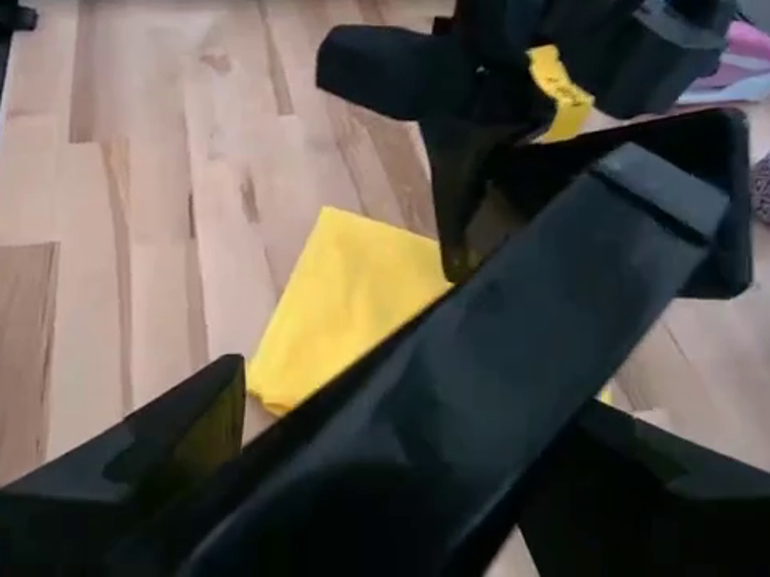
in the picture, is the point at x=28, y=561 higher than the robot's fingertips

no

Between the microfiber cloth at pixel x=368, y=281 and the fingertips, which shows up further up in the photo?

the microfiber cloth at pixel x=368, y=281

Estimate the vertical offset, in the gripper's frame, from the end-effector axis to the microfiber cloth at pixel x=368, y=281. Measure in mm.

down: 55

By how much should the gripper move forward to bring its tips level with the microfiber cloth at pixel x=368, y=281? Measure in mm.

216

